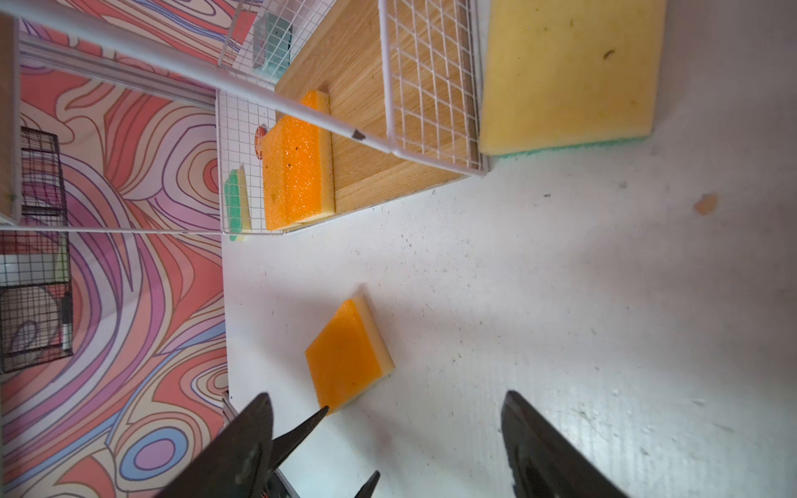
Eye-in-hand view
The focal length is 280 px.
<question>what in-plane offset gets the end effector aligned with the sponge @ [574, 54] in the wrist cam view</question>
<answer>Right by 8.5 cm; up by 10.3 cm</answer>
<question>How far must the end effector move forward until its tips are level with the sponge @ [574, 54]?</question>
<answer>7.9 cm</answer>
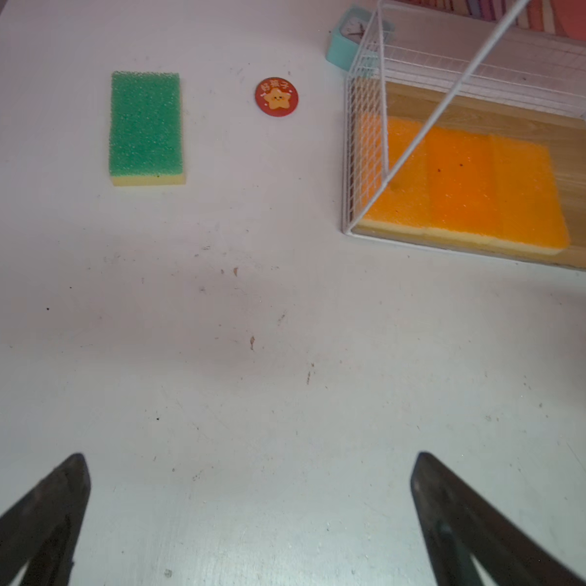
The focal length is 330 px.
<question>what in-plane offset gets the end effector aligned with the green-edged sponge @ [146, 153] in the wrist cam view</question>
<answer>Left by 9.3 cm; up by 5.5 cm</answer>
<question>How far must the end effector move forward until its tips are level with the green-edged sponge @ [146, 153]?</question>
<answer>27.1 cm</answer>
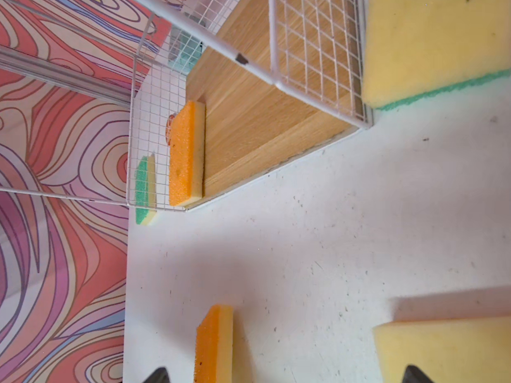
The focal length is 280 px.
<question>what in-plane offset gets the end effector aligned with the sponge @ [439, 23] in the wrist cam view</question>
<answer>Right by 7.8 cm; up by 10.8 cm</answer>
<question>How far must the end effector move forward until its tips are level with the sponge @ [439, 23]?</question>
<answer>9.6 cm</answer>
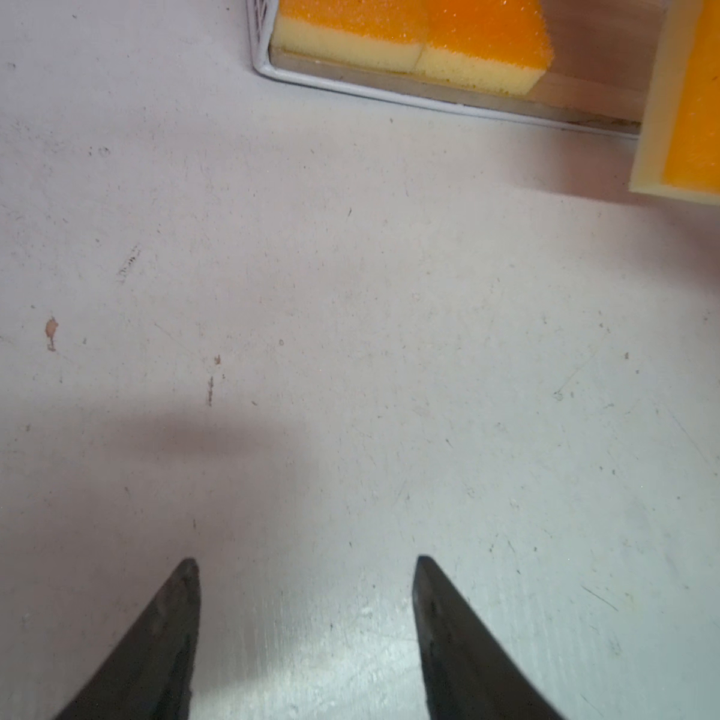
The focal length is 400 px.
<question>what in-plane offset gets the end effector aligned with the sponge @ [368, 33] in the wrist cam view</question>
<answer>Right by 3.0 cm; up by 12.5 cm</answer>
<question>How far must the end effector move forward until its tips are level with the sponge @ [368, 33]?</question>
<answer>15.1 cm</answer>
